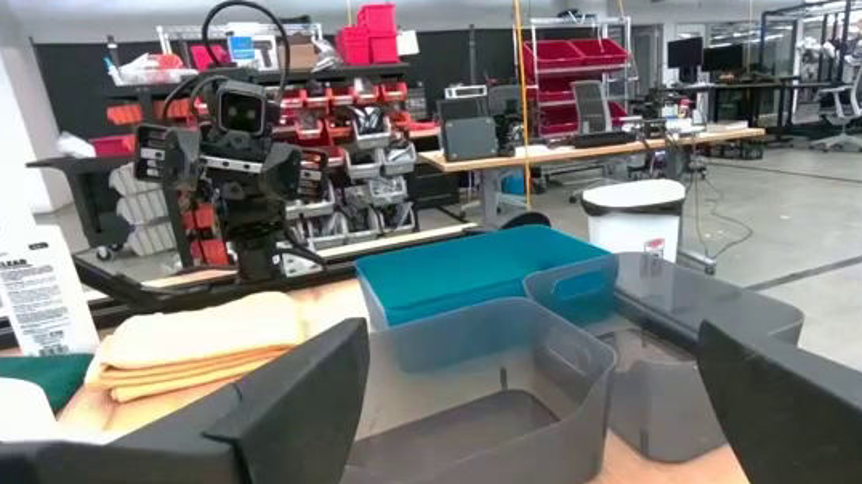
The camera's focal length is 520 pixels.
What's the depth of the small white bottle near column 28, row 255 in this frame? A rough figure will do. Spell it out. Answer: fifty-three centimetres
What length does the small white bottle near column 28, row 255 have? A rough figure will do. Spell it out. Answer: fifteen centimetres
